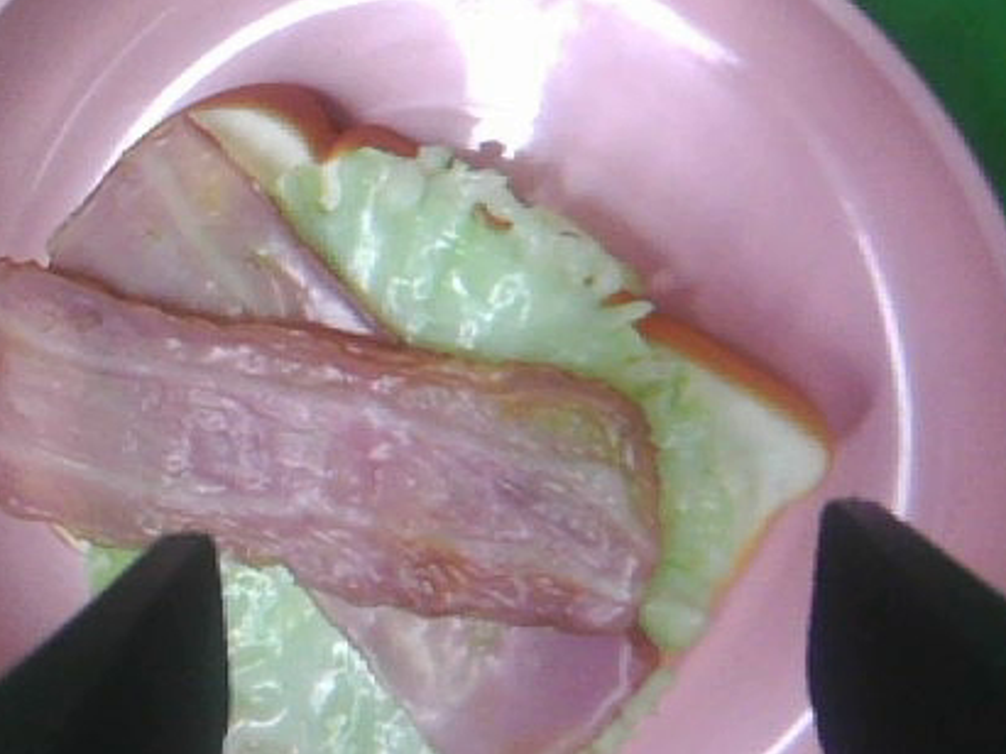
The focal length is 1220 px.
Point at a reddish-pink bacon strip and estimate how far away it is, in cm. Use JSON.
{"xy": [422, 481], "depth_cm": 20.0}
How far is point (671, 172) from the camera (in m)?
0.211
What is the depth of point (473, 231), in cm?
19.9
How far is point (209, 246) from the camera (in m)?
0.207
